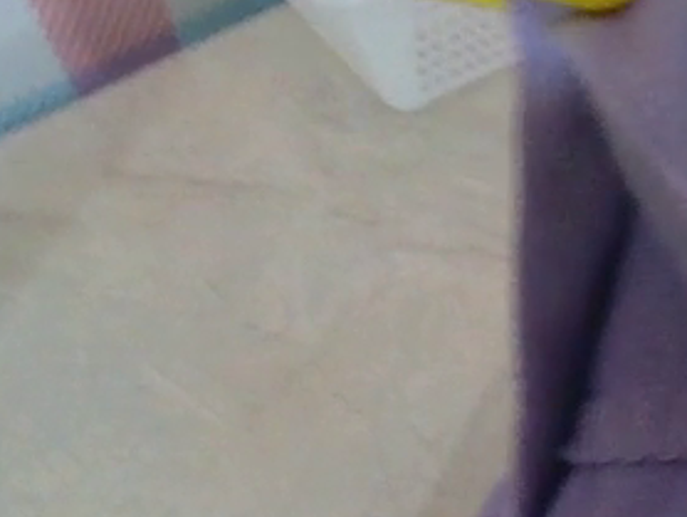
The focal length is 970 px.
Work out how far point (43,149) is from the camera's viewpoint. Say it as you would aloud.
Twenty-six inches
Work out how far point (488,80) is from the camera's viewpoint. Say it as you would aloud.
Twenty-four inches
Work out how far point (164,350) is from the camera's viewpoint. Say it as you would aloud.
Twenty inches
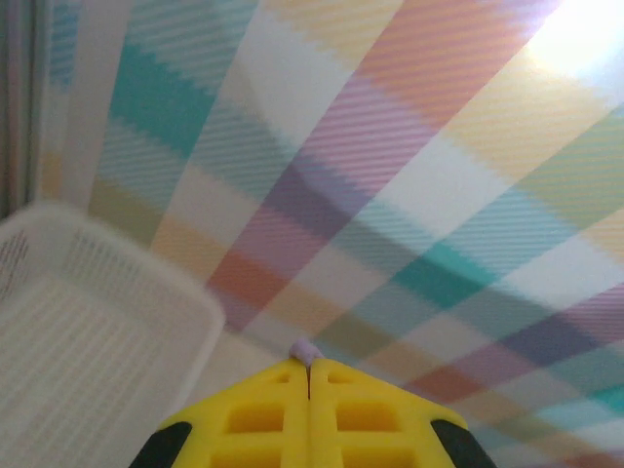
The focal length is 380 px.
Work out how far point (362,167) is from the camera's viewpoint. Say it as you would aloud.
Fourteen inches
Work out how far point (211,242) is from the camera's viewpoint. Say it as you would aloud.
Nineteen inches
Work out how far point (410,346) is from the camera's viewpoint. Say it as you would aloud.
Twenty-one inches
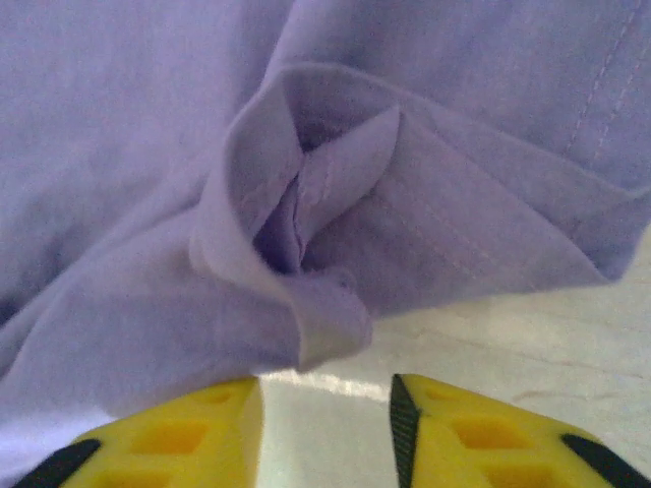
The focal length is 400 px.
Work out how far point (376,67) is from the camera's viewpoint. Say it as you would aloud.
Four inches
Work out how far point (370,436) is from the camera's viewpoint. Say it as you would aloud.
Five inches
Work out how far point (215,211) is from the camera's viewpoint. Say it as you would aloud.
Three inches
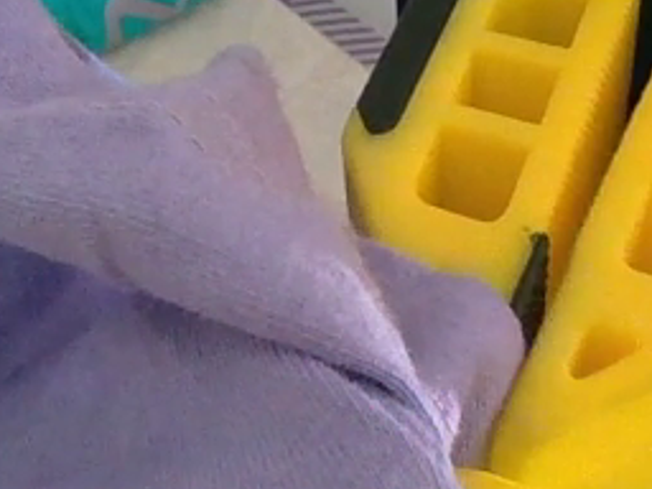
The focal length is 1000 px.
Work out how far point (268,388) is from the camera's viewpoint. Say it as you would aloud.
Three inches
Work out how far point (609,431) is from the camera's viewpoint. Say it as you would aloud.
Four inches
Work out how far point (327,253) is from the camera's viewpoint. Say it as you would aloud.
Three inches
